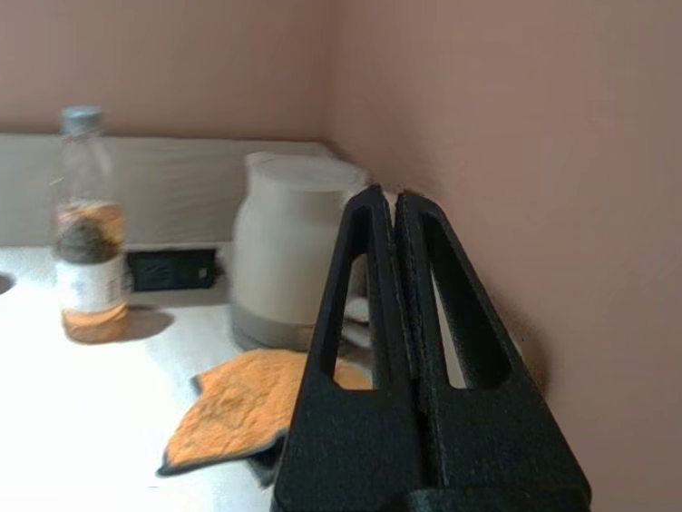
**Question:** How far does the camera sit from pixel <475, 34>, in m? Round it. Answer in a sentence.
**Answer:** In camera coordinates, pixel <475, 34> has a depth of 0.44 m.

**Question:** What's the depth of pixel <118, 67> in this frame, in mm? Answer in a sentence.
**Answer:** The z-distance from the camera to pixel <118, 67> is 721 mm.

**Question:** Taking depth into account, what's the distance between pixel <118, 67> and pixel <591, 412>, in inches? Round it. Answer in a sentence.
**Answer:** A straight line from pixel <118, 67> to pixel <591, 412> would be 26 in long.

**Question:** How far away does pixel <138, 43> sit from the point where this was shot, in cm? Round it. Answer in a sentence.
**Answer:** In camera coordinates, pixel <138, 43> has a depth of 71 cm.

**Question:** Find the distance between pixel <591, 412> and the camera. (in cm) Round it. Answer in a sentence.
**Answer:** From the viewpoint of this photo, pixel <591, 412> is 34 cm away.

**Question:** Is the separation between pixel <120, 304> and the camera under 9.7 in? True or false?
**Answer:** False.

